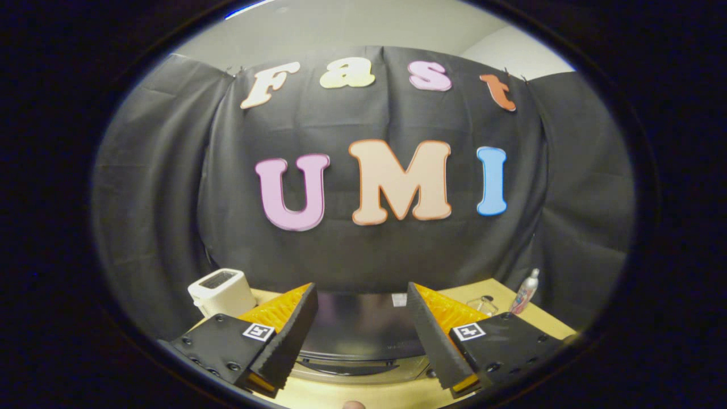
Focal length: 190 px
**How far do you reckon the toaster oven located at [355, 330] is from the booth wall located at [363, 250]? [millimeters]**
About 327 millimeters, straight-line.

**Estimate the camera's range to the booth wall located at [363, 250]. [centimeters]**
About 65 centimeters from the camera.

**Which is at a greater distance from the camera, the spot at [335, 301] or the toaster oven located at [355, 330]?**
It would be the spot at [335, 301].

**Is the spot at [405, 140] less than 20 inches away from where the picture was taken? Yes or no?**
no

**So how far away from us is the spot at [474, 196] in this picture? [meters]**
It's roughly 0.65 meters from the lens.

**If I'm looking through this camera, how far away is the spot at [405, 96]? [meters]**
Depth: 0.59 meters.

